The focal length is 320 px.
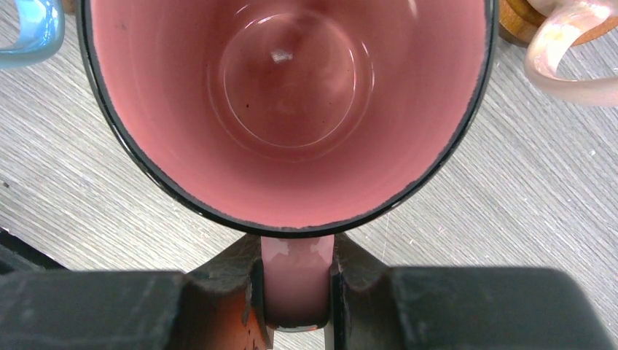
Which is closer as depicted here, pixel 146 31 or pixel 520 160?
pixel 146 31

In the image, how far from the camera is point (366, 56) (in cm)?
14.7

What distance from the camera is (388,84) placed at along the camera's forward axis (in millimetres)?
124

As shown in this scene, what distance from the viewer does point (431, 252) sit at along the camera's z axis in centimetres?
23.0

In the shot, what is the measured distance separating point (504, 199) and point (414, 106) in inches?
6.46

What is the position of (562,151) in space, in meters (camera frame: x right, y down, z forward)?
(0.176, -0.019, 0.212)

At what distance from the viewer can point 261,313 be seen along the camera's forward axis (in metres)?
0.081

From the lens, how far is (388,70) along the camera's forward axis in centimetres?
12.4

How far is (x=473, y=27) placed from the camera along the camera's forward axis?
0.244 feet

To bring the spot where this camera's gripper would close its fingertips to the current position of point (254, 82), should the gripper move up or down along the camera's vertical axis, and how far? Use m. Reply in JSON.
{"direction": "up", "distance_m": 0.068}

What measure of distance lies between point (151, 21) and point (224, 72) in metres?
0.072

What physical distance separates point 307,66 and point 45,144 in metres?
0.169

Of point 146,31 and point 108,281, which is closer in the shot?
point 108,281

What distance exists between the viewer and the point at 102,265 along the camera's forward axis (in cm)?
21.9

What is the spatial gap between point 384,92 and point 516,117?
130mm

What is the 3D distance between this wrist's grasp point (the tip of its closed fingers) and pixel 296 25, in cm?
9.7

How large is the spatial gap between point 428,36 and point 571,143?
18.6cm

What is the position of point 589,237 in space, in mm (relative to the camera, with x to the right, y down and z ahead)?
(213, 44, 233)

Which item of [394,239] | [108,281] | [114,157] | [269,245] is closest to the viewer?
[108,281]

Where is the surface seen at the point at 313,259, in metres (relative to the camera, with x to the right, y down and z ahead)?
(0.002, 0.023, 0.090)

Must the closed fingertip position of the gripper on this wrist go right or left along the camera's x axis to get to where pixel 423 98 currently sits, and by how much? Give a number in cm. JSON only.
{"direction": "right", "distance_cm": 3.9}

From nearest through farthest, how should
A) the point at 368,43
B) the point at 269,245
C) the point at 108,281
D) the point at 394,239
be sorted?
the point at 108,281 → the point at 269,245 → the point at 368,43 → the point at 394,239

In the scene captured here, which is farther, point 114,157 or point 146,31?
point 114,157

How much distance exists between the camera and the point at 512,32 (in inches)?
7.04

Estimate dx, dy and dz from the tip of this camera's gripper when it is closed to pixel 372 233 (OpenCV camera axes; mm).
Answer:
(51, 21, 74)

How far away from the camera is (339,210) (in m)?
0.083

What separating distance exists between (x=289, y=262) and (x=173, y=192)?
38 millimetres
